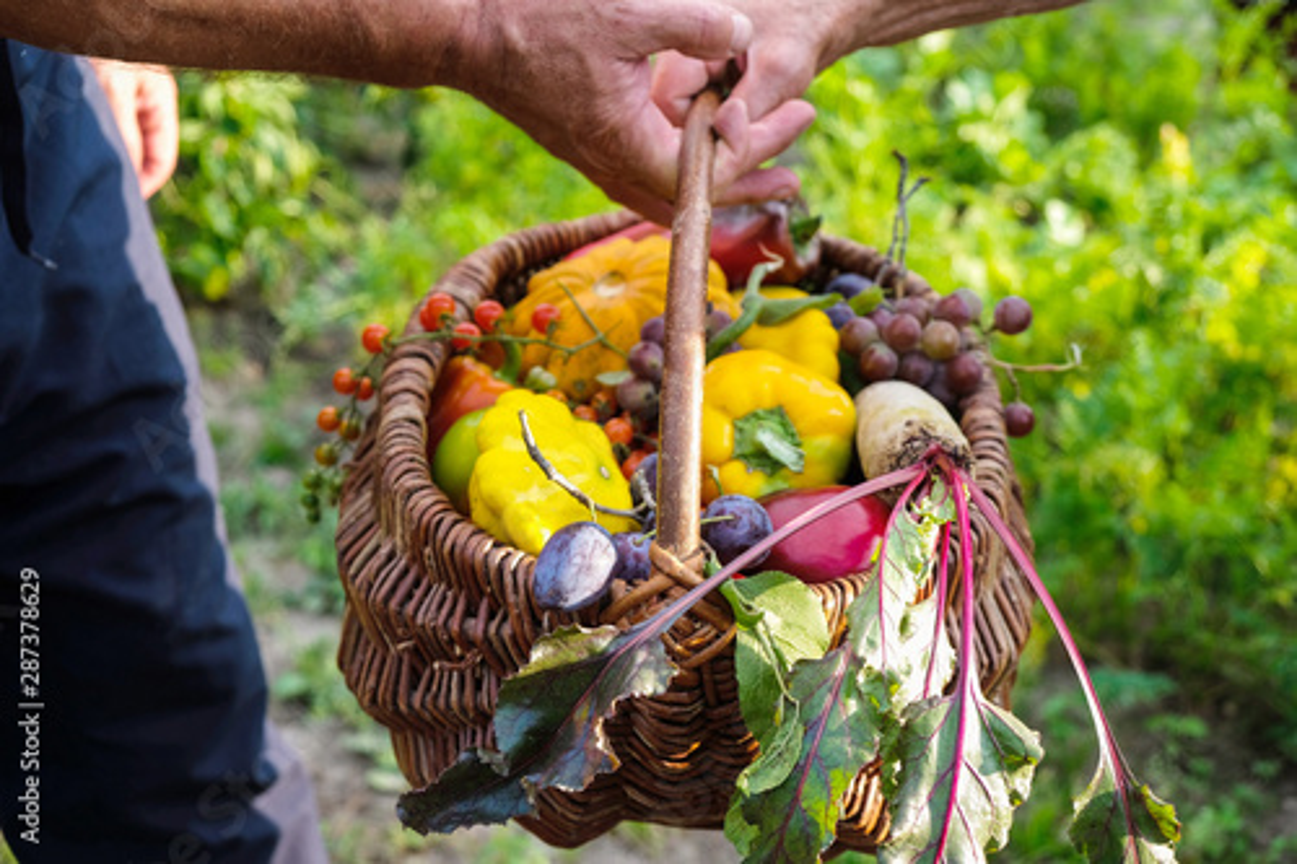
Does the white root vegetable stretch wider than 40 millimeters? Yep
Give your best guess for how wide the red beetroot is. Answer in mm. Number only. 59
Depth reading at the woven basket handle, in mm? Number only. 881
Do you know how wide the wicker basket is, in mm? Number only. 349
